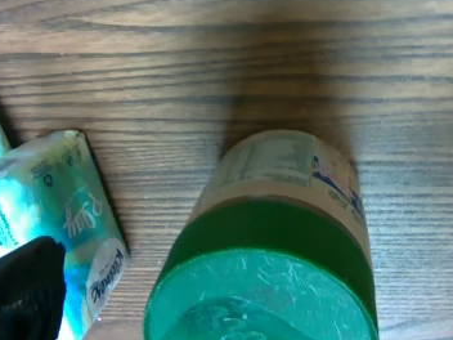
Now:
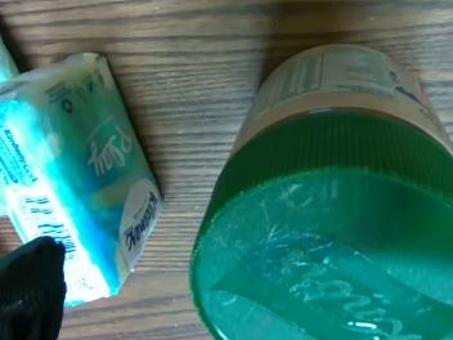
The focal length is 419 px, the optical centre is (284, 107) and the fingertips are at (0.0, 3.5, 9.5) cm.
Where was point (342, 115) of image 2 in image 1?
[258, 202]
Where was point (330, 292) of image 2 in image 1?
out of view
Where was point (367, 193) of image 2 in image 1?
[274, 268]
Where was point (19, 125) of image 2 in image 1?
[8, 199]
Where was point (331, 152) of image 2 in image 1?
[247, 234]
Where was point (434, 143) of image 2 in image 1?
[333, 224]
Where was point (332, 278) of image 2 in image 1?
[251, 330]
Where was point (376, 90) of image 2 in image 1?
[294, 178]
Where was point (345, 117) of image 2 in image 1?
[260, 204]
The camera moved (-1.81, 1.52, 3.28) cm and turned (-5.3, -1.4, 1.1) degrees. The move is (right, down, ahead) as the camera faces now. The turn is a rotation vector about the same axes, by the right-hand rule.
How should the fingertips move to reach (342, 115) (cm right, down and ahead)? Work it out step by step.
Same point in image 1: (258, 202)
Lens distortion: small
Corrected for the turn = (258, 202) rotated by (5.3, 1.4, -1.1) degrees = (270, 162)
Parallax in x = 270 - 342 = -72 px
Pixels from centre = 270 - 284 = -14 px
Depth = (focal length × move right - pixels from centre × move ahead) / parallax = (419 × (-1.81) - (-14) × 3.28) / (-72) = (-758.39 - (-45.92)) / (-72) = -712.47 / (-72) = 9.9 cm
Right of the camera = (x - centre x) × depth / focal length = (342 - 284) × 9.9 / 419 = 1.4 cm
Down from the camera = (y - centre y) × depth / focal length = (115 - 107) × 9.9 / 419 = 0.2 cm
Offset = (right, down, depth) - fingertips = (1.4, 0.2, 9.9) - (0.0, 3.5, 9.5) = (1.4, -3.3, 0.4) cm
Between the fingers? no
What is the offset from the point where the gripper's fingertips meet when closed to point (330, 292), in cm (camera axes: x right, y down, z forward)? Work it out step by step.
Same point in image 1: out of view, so can't triangulate
Estimated depth ≈ 8.7 cm
Right of the camera = (x - centre x) × depth / focal length = (330 - 284) × 8.7 / 419 = 1.0 cm
Down from the camera = (y - centre y) × depth / focal length = (292 - 107) × 8.7 / 419 = 3.8 cm
Offset = (right, down, depth) - fingertips = (1.0, 3.8, 8.7) - (0.0, 3.5, 9.5) = (1.0, 0.3, -0.8) cm
Between the fingers? yes
